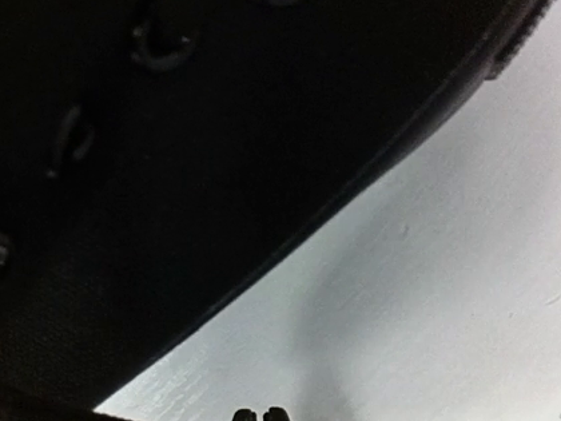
From the viewpoint of this photo, the spot at pixel [557, 342] is 10.9 cm away.
The depth of the spot at pixel [457, 329] exceeds that of the spot at pixel [269, 207] by 4.3 cm.
Measured from the camera, the spot at pixel [262, 378] is 10.6 cm away.
From the camera's viewpoint, the farther of the spot at pixel [291, 19] and the spot at pixel [546, 153] is the spot at pixel [546, 153].
From the viewpoint of this photo, the spot at pixel [355, 150] is 6.2 cm away.
From the spot at pixel [546, 153] to the spot at pixel [269, 207] it is 7.4 cm.
